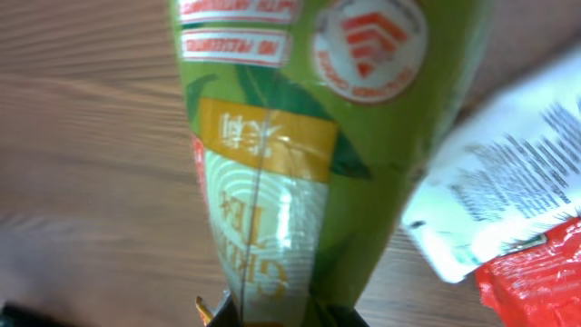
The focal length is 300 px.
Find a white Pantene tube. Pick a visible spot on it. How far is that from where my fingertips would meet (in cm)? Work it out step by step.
Where the fingertips would meet: at (287, 270), depth ≈ 9.5 cm
White Pantene tube: at (497, 194), depth ≈ 14.2 cm
Forward = object depth - fingertip depth = 14.2 - 9.5 = 4.7 cm
Right of the fingertips ≈ 10.2 cm
Down from the fingertips ≈ -1.9 cm
Distance = √(forward² + right² + down²) = √(4.7² + 10.2² + (-1.9)²) = 11.4 cm
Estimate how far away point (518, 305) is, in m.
0.161
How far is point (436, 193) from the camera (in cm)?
16.1
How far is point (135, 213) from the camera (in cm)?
28.7
